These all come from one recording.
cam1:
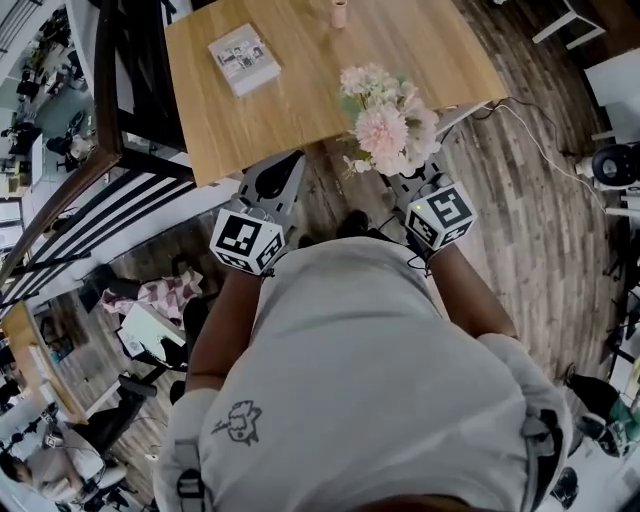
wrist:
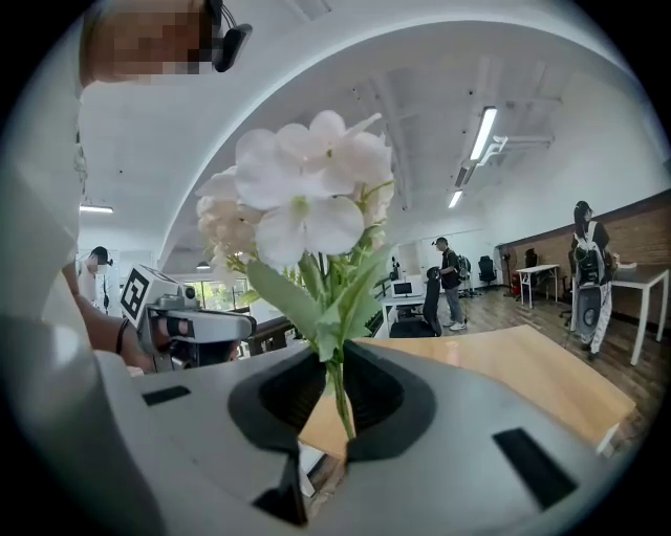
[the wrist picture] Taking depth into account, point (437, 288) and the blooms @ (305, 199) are 1796 millimetres apart.
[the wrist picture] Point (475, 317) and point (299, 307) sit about 3782 millimetres from each other.
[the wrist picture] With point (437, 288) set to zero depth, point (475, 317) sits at 963 millimetres.
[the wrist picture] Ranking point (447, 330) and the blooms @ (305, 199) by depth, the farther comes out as point (447, 330).
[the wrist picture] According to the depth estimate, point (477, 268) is 4302 millimetres from the camera.
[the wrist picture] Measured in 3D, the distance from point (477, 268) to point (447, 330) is 3651 millimetres.
